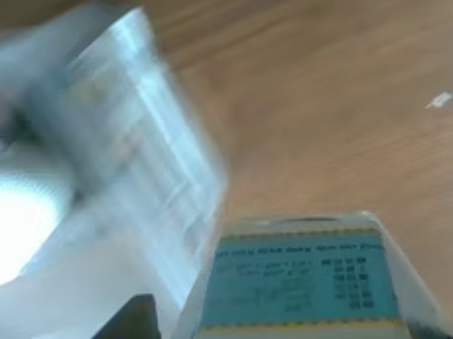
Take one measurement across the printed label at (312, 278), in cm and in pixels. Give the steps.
Physical size ~ 2.4 cm
Edge pixels: (210, 282), (389, 275)
Apparent size = sqrt((389 - 210)**2 + (282 - 275)**2) = 179 px
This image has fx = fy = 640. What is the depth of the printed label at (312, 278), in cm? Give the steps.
Distance = focal length * physical size / apparent size = 640 * 2.4 / 179 = 8.6 cm
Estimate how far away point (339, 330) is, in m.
0.08
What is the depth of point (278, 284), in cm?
8.6
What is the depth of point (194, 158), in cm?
29.0
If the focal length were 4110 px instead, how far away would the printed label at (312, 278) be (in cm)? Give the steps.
Distance = focal length * physical size / apparent size = 4110 * 2.4 / 179 = 55.1 cm
